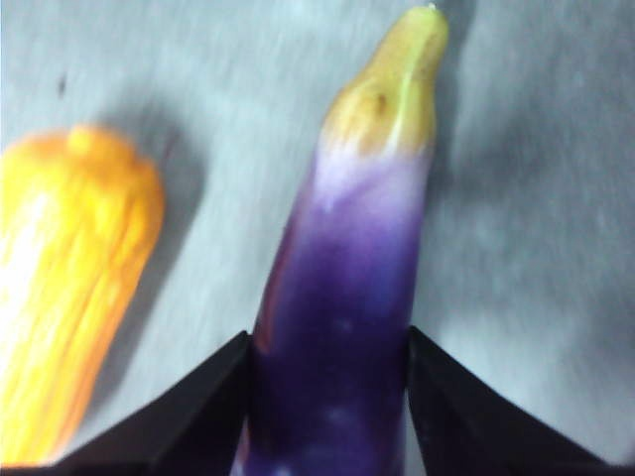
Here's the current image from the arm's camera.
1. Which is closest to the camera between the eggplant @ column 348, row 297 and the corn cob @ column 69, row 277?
the eggplant
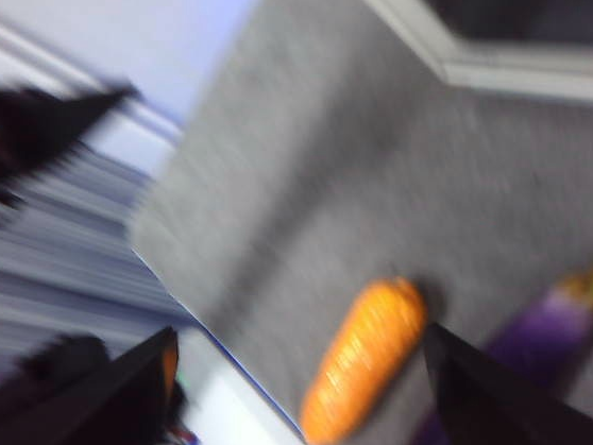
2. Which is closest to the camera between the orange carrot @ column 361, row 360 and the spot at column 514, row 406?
the spot at column 514, row 406
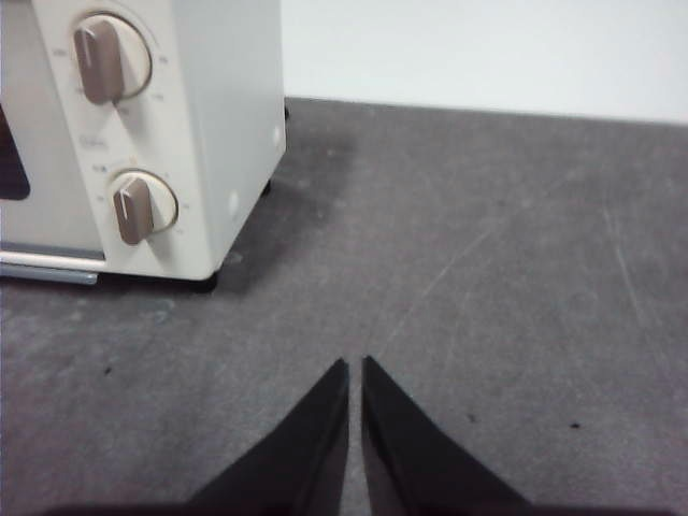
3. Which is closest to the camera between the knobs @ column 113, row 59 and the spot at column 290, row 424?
the spot at column 290, row 424
